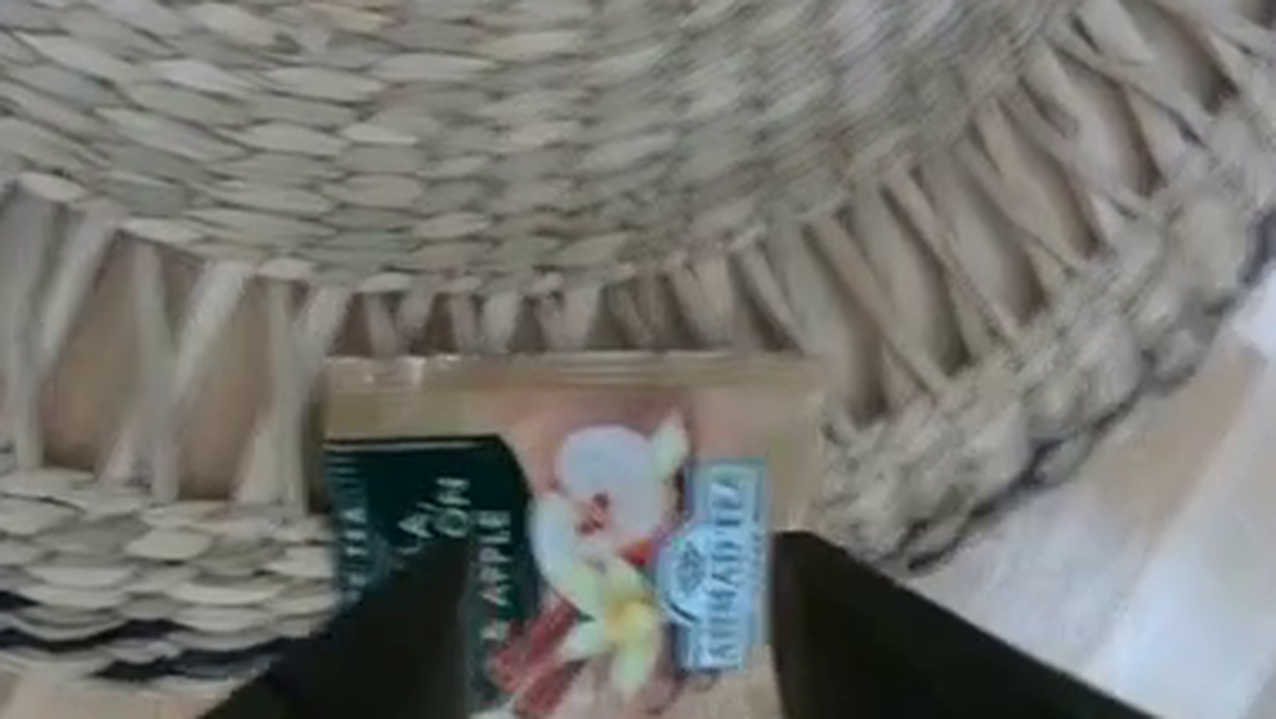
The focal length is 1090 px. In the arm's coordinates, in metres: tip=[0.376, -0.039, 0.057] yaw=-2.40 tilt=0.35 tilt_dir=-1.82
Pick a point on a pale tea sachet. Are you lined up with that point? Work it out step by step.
Pale tea sachet: pixel (569, 505)
Where the gripper would land: (484, 470)
Error right in the picture ≈ 0.014 m
Error up in the picture ≈ -0.007 m
Picture right, in the arm's axes = (cos(yaw), sin(yaw)) = (cos(-2.40), sin(-2.40)) = (-0.737, -0.675)
Picture up, in the arm's axes = (-sin(yaw), cos(yaw)) = (0.675, -0.737)
Move = error right × picture right + error up × picture up = 0.014 × (-0.737, -0.675) + (-0.007) × (0.675, -0.737) = (-0.015, -0.004) m
New position = tip + move = (0.376, -0.039) + (-0.015, -0.004) = (0.361, -0.043) m
Distance to move = √((-0.015)² + (-0.004)²) = 0.016 m
Lined up (within 0.02 m)? 0.016 < 0.02, so yes
